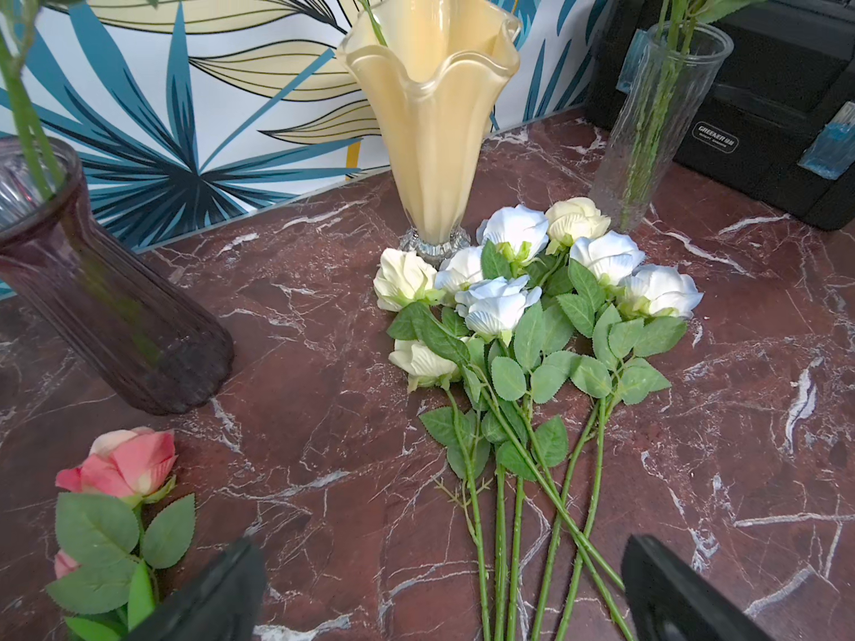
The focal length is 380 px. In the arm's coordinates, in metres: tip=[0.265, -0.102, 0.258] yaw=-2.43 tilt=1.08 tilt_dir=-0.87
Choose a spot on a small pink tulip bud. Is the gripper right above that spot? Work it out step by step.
Small pink tulip bud: at (64, 565)
Spot straight below the gripper: (433, 598)
Error right in the image ≈ -0.274 m
Error up in the image ≈ 0.019 m
Image right, in the arm's axes = (cos(yaw), sin(yaw)) = (cos(-2.43), sin(-2.43)) = (-0.757, -0.653)
Image up, in the arm's axes = (-sin(yaw), cos(yaw)) = (0.653, -0.757)
Move = error right × image right + error up × image up = -0.274 × (-0.757, -0.653) + 0.019 × (0.653, -0.757) = (0.220, 0.165) m
Goal = tip + move = (0.265, -0.102) + (0.220, 0.165) = (0.485, 0.063) m
Length of the move = √(0.220² + 0.165²) = 0.275 m
Lined up (within 0.02 m)? 0.275 ≥ 0.02, so no
